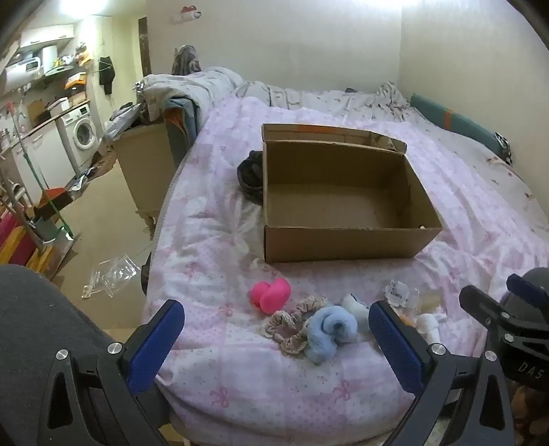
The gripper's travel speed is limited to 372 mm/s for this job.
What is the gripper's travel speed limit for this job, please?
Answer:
372 mm/s.
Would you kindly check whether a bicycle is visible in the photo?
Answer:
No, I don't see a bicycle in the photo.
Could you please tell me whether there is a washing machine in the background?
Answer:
Yes, there is a front-loading washing machine on the left side of the background.
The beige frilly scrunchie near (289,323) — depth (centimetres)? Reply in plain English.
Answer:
Estimated at 22.8 cm.
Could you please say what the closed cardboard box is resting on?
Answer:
The cardboard box is actually open, and it is resting on the pale patterned fabric covering the bed.
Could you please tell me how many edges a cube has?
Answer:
A cube has 12 edges.
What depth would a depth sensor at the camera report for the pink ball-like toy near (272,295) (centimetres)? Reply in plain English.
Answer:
Its depth is about 25.3 cm.
